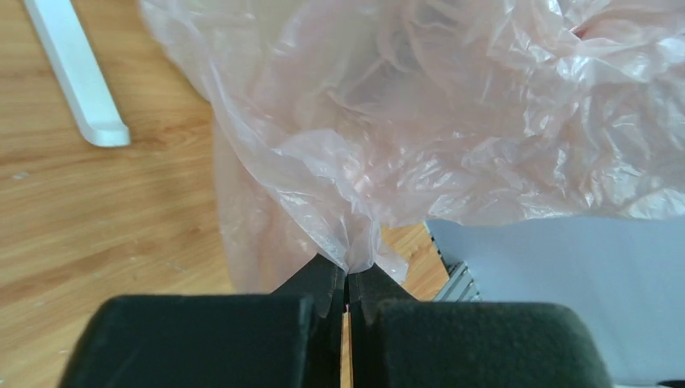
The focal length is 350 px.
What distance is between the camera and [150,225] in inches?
13.08

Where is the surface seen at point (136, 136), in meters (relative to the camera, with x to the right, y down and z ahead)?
(-0.215, -0.062, 0.349)

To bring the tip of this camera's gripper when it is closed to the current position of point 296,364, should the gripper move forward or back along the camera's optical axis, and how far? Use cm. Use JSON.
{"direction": "back", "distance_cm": 11.7}

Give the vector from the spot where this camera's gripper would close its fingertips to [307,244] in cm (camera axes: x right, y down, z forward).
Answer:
(-1.3, -0.3, -3.2)

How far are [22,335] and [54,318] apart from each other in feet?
0.063

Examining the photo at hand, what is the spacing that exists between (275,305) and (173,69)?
1.465ft

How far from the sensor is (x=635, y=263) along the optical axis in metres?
0.548

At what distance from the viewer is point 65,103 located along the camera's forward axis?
1.031ft

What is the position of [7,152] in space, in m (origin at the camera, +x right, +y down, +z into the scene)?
(-0.272, -0.036, 0.275)

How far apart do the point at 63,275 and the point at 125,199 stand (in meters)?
0.080

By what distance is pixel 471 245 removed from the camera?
2.341ft

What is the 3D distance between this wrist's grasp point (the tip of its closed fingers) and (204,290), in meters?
0.256

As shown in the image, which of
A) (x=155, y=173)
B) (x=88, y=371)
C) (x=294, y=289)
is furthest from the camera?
(x=155, y=173)

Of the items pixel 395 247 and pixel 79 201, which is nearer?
pixel 79 201

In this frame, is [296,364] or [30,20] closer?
[296,364]

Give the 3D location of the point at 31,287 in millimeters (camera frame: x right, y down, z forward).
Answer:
(-239, 68, 260)

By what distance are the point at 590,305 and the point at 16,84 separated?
2.718ft

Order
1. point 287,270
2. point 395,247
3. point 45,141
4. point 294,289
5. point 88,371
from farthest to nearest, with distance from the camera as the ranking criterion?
1. point 395,247
2. point 45,141
3. point 287,270
4. point 294,289
5. point 88,371

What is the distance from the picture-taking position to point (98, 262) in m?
0.294

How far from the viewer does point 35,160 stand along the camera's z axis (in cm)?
28.6

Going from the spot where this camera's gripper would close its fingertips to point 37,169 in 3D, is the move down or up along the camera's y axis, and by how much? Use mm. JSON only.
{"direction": "up", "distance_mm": 42}

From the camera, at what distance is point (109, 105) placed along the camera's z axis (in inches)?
12.61

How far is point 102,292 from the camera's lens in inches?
11.39

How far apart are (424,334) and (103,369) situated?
0.094ft

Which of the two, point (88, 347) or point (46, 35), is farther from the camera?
point (46, 35)

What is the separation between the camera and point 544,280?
644 mm
